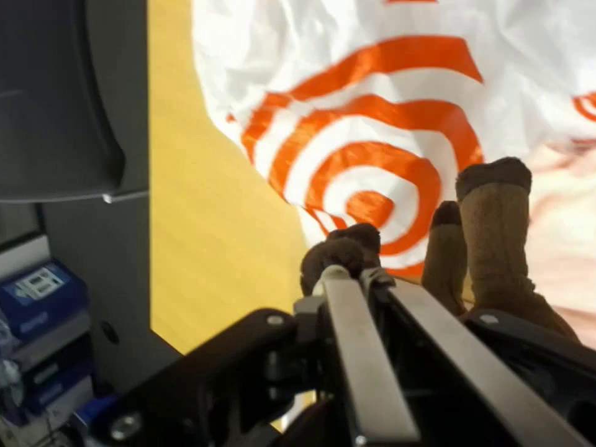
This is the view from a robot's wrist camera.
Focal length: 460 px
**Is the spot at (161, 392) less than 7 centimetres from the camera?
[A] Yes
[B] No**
[B]

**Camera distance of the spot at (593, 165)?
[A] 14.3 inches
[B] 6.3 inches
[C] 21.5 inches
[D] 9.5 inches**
[A]

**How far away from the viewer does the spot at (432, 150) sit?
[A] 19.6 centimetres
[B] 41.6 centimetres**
[B]

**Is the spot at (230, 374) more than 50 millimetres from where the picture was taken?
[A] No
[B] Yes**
[B]

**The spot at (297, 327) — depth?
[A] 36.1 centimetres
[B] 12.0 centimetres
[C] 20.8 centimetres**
[B]

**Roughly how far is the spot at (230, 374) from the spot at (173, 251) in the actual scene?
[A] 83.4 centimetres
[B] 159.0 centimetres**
[A]

